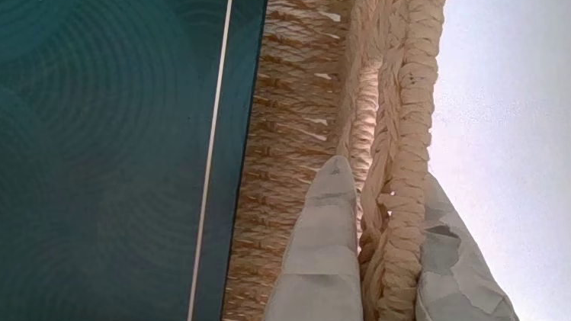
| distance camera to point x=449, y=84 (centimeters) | 27.3 |
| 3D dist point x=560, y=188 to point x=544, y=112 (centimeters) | 4.5 |
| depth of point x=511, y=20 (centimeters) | 28.0 |
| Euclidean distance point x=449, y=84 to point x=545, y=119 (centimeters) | 6.1 |
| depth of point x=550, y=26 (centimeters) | 28.0 |
